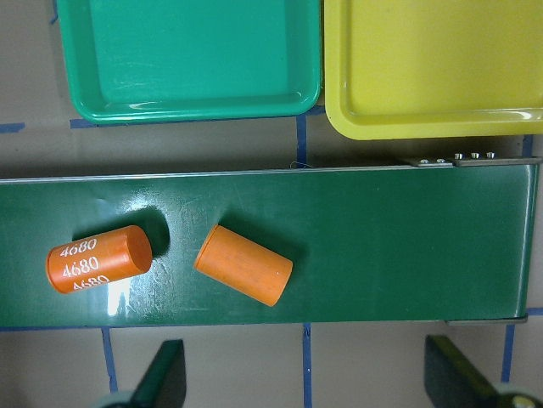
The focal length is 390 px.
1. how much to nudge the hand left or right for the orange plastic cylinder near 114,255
left by 0.154 metres
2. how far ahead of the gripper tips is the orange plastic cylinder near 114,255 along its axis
0.191 metres
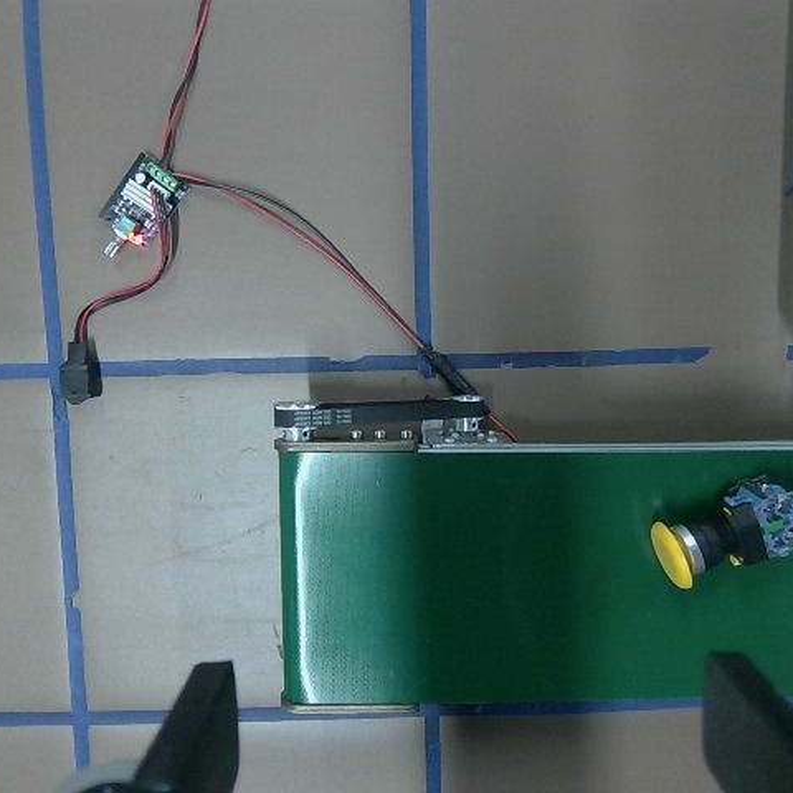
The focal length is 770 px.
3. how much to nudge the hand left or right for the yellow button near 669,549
right by 0.134 metres
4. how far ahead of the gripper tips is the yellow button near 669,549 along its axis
0.265 metres
